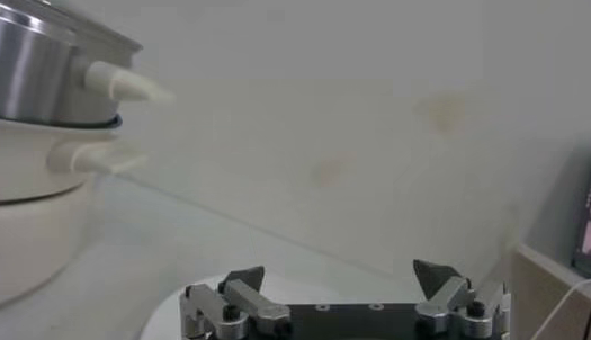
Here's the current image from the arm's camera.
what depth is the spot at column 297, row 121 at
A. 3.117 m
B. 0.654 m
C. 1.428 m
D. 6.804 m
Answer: B.
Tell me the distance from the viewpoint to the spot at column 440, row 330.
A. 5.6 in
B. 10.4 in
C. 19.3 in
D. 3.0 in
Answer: A.
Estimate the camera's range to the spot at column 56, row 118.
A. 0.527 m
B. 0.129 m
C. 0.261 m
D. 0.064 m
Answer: C.
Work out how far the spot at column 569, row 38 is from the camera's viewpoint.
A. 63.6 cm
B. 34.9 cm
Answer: A.
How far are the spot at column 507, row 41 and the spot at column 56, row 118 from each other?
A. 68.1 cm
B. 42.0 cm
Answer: A.
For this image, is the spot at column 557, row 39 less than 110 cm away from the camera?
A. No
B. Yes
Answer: B.
